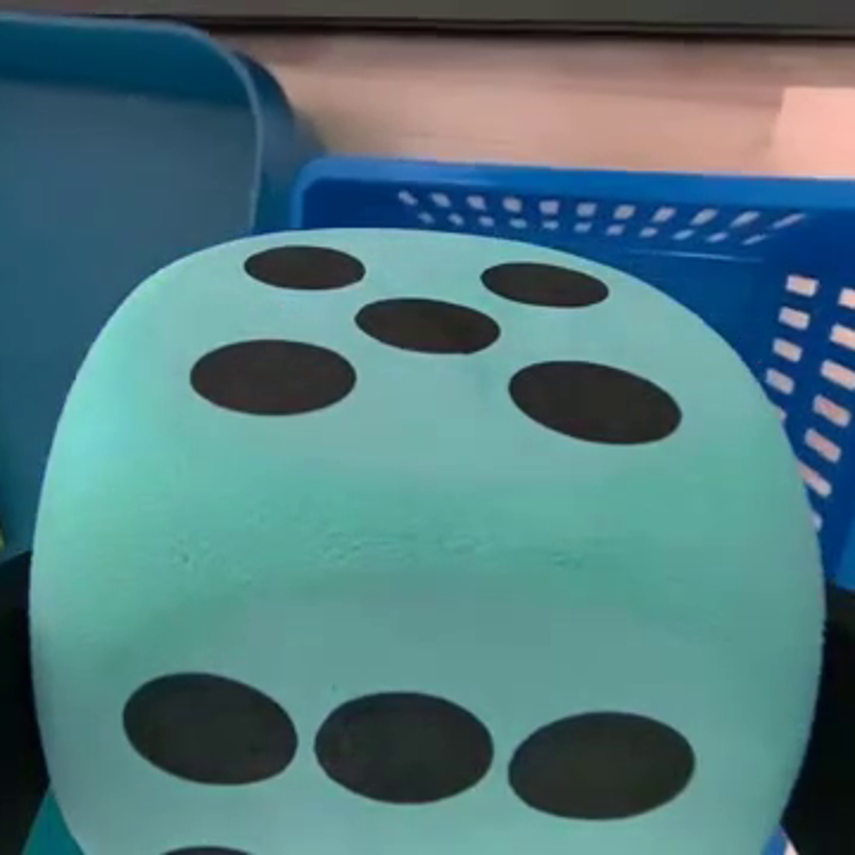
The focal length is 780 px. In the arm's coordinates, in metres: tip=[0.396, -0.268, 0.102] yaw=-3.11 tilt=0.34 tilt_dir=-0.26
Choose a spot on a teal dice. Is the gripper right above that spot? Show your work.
Teal dice: pixel (431, 594)
Spot straight below the gripper: (398, 561)
Error right in the image ≈ 0.010 m
Error up in the image ≈ 0.014 m (as if seen from straight overhead; perspective puts the point's pixel below the landing spot)
Image right, in the arm's axes = (cos(yaw), sin(yaw)) = (cos(-3.11), sin(-3.11)) = (-1.000, -0.032)
Image up, in the arm's axes = (-sin(yaw), cos(yaw)) = (0.032, -1.000)
Move = error right × image right + error up × image up = 0.010 × (-1.000, -0.032) + 0.014 × (0.032, -1.000) = (-0.010, -0.014) m
New position = tip + move = (0.396, -0.268) + (-0.010, -0.014) = (0.386, -0.282) m
Distance to move = √((-0.010)² + (-0.014)²) = 0.017 m
Lined up (within 0.02 m)? 0.017 < 0.02, so yes
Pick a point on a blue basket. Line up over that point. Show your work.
Blue basket: pixel (811, 262)
Spot straight below the gripper: (398, 561)
Error right in the image ≈ 0.063 m
Error up in the image ≈ 0.039 m
Image right, in the arm's axes = (cos(yaw), sin(yaw)) = (cos(-3.11), sin(-3.11)) = (-1.000, -0.032)
Image up, in the arm's axes = (-sin(yaw), cos(yaw)) = (0.032, -1.000)
Move = error right × image right + error up × image up = 0.063 × (-1.000, -0.032) + 0.039 × (0.032, -1.000) = (-0.062, -0.041) m
New position = tip + move = (0.396, -0.268) + (-0.062, -0.041) = (0.334, -0.309) m
Distance to move = √((-0.062)² + (-0.041)²) = 0.074 m
Already lined up (within 0.02 m)? 0.074 ≥ 0.02, so no
